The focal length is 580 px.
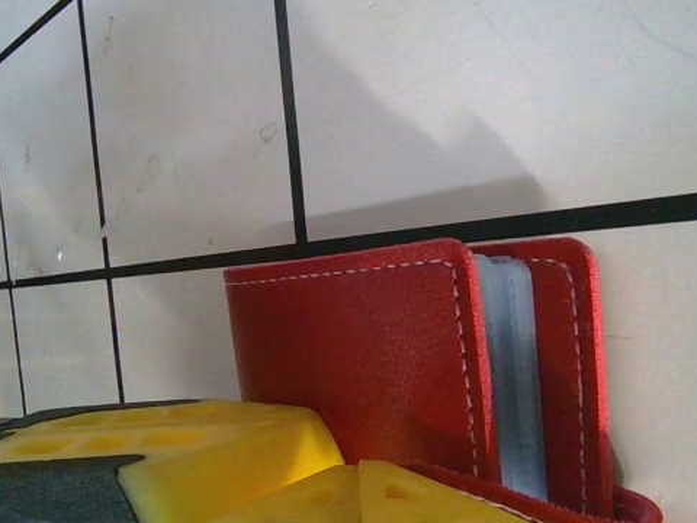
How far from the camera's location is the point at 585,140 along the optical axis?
3.68 inches

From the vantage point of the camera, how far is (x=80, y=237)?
0.21 metres

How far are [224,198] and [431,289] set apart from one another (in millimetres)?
85

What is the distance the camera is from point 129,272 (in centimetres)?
19.3

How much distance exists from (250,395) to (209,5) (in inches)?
4.07

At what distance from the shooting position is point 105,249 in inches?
8.00

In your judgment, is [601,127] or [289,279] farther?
[289,279]

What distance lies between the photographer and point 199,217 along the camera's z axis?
0.538 feet

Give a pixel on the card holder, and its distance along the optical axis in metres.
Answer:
[360,352], 0.100 metres

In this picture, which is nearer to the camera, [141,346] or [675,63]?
[675,63]

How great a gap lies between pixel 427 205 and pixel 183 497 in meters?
0.07

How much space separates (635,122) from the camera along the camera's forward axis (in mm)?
88

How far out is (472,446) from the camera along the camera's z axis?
86mm

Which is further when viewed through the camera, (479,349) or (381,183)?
(381,183)

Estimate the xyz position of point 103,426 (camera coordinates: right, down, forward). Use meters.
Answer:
(-0.049, 0.033, 0.112)

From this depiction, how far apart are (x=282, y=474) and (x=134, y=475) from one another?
25 millimetres

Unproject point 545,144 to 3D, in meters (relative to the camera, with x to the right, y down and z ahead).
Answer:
(0.033, -0.020, 0.098)

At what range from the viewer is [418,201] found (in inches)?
4.54
